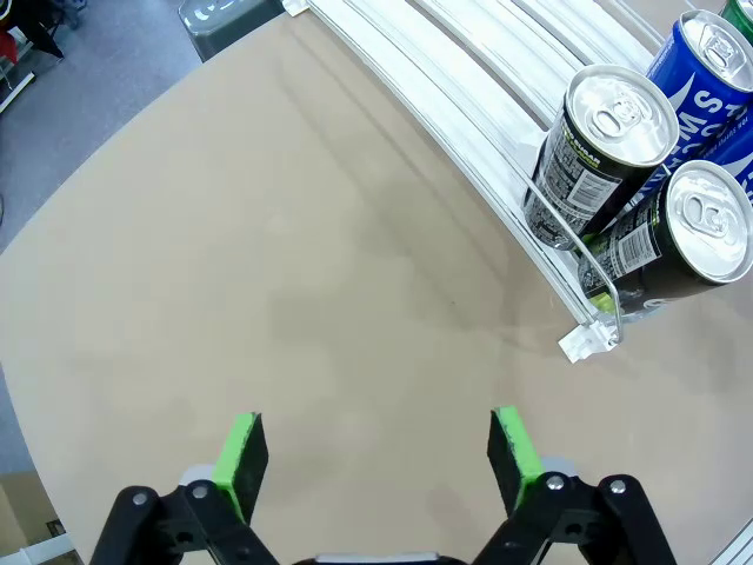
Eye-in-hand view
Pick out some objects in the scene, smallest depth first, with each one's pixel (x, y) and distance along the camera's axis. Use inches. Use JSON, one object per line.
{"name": "black soda can", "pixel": [694, 234], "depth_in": 5.1}
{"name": "black soda can", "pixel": [613, 127], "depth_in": 5.6}
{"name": "white metal rack", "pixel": [490, 137], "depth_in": 10.8}

